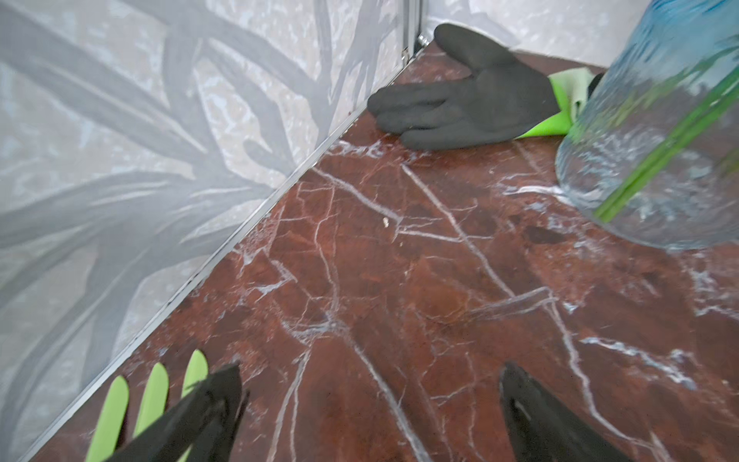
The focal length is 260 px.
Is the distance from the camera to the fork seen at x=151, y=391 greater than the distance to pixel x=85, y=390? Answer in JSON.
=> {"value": false}
